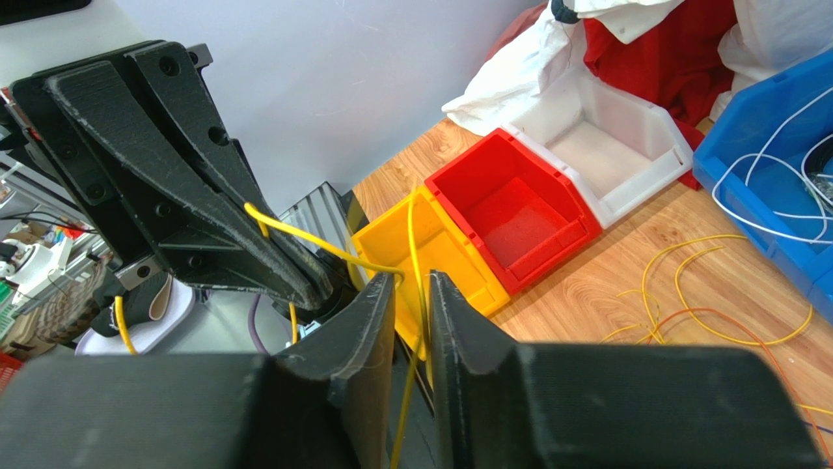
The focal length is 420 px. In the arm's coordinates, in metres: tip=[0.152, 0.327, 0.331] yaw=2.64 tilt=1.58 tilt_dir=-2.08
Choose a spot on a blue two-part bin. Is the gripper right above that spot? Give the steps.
Blue two-part bin: pixel (762, 106)
Where the gripper would land: (577, 461)
Error right in the image ≈ 0.234 m
Error up in the image ≈ 0.232 m
Image right, in the arm's axes = (cos(yaw), sin(yaw)) = (cos(2.64), sin(2.64)) = (-0.877, 0.481)
Image up, in the arm's axes = (-sin(yaw), cos(yaw)) = (-0.481, -0.877)
Move = error right * image right + error up * image up = 0.234 * (-0.877, 0.481) + 0.232 * (-0.481, -0.877) = (-0.317, -0.091) m
New position = tip + move = (0.152, 0.327) + (-0.317, -0.091) = (-0.165, 0.236) m
Distance to move = sqrt((-0.317)^2 + (-0.091)^2) = 0.330 m
Lined up (within 0.02 m)? 0.330 >= 0.02, so no
